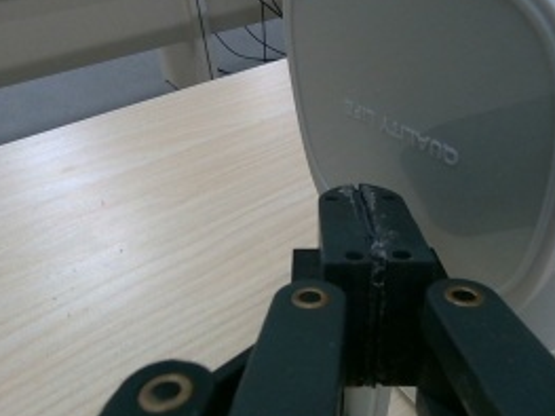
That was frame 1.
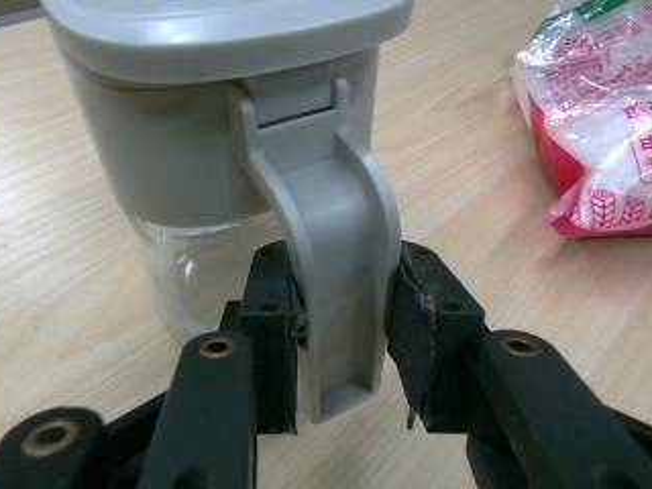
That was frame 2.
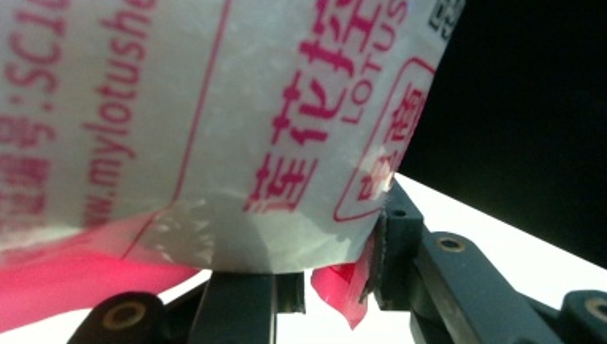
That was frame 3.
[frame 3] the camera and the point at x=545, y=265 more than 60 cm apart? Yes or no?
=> No
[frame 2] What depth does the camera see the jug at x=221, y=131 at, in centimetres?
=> Estimated at 8.3 cm.
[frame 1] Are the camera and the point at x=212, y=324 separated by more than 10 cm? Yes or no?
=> Yes
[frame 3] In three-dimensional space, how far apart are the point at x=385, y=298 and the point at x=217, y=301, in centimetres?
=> It comes to 4.4 cm.
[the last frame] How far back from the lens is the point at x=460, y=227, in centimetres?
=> I'd say 28.6 cm.
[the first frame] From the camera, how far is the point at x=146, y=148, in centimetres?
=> The depth is 39.3 cm.
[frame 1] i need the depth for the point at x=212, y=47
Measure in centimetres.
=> It's 165.6 cm away.
